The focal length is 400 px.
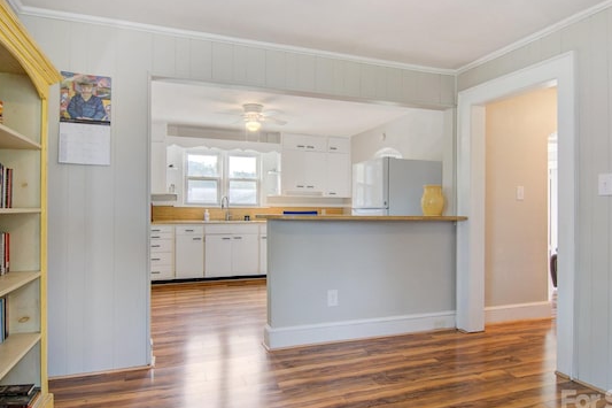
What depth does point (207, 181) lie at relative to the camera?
252 inches

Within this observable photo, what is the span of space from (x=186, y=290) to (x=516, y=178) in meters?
4.03

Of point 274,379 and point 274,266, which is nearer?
point 274,379

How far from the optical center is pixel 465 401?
214 centimetres

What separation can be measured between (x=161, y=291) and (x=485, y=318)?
12.5ft

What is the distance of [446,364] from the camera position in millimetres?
2654

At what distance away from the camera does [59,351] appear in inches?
97.6

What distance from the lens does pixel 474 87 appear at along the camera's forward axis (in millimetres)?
3310

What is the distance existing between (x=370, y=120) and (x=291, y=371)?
3.85 meters

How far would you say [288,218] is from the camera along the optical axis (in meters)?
2.94

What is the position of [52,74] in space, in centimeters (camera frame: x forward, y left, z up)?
(200, 123, 63)

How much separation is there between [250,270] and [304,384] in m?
3.76

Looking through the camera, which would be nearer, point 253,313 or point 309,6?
point 309,6

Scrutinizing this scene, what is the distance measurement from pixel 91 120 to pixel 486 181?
3177 millimetres

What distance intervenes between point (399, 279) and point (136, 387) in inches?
81.9

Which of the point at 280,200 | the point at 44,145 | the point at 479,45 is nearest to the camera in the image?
the point at 44,145

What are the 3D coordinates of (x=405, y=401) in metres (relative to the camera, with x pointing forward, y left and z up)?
(2.14, -0.54, -1.06)

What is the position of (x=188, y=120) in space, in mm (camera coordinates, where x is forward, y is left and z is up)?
(5749, 1648, 1178)

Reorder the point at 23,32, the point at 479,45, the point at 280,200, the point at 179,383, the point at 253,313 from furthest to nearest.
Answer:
the point at 280,200
the point at 253,313
the point at 479,45
the point at 179,383
the point at 23,32

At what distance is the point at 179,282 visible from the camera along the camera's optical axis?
18.9 feet

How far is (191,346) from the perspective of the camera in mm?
3023

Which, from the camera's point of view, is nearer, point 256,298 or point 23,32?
point 23,32

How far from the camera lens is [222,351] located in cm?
292
